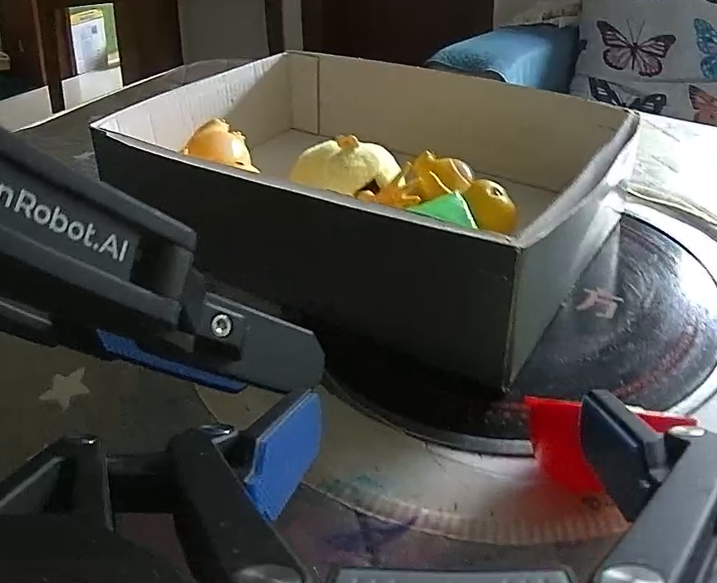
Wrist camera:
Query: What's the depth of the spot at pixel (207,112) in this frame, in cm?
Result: 41.7 cm
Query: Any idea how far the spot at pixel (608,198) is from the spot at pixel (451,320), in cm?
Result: 12.0 cm
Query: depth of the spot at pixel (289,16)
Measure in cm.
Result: 246.0 cm
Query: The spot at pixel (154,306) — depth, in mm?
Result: 106 mm
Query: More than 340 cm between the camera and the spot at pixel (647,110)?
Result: nope
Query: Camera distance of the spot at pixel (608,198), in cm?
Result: 29.4 cm
